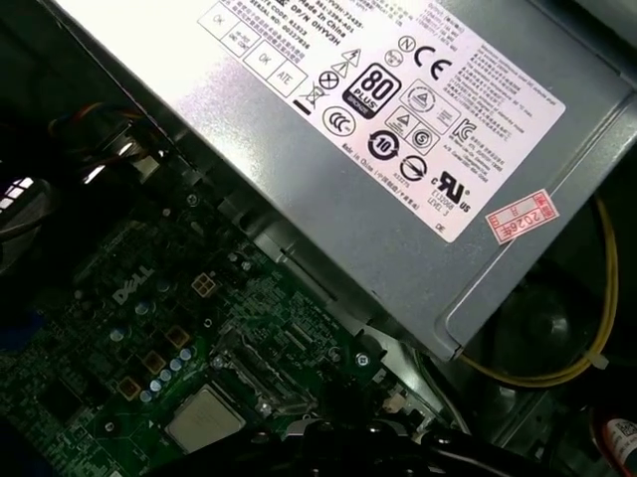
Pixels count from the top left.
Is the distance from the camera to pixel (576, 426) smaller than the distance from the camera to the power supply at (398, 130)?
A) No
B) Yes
A
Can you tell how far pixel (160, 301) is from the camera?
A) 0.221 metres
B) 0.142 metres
A
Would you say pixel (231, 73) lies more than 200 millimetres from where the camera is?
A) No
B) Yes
A
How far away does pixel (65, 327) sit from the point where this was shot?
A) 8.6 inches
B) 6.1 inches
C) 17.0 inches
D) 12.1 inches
A
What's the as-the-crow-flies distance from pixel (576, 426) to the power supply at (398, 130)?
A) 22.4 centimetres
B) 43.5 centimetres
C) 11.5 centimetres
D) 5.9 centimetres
A
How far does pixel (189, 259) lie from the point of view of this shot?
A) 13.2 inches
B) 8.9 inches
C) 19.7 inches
B
